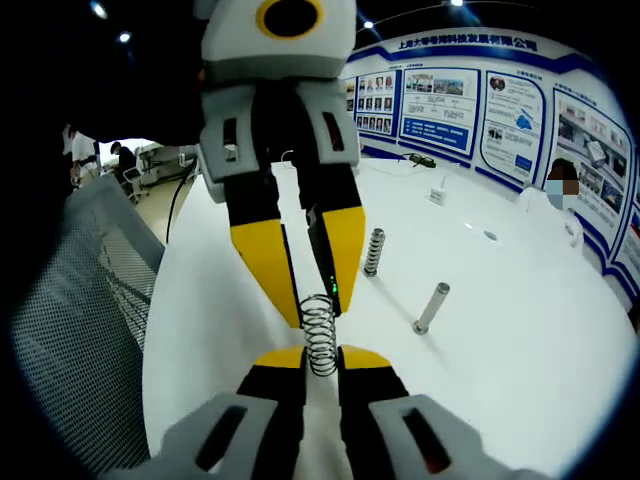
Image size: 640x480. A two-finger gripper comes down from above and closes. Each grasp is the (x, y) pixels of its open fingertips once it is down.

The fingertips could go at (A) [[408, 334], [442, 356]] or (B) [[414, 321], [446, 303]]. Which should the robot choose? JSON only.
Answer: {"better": "B", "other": "misses"}

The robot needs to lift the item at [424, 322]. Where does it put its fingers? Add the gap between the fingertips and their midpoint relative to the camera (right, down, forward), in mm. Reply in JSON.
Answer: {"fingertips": [[415, 301], [446, 320]], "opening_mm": 34, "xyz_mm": [95, 57, 165]}

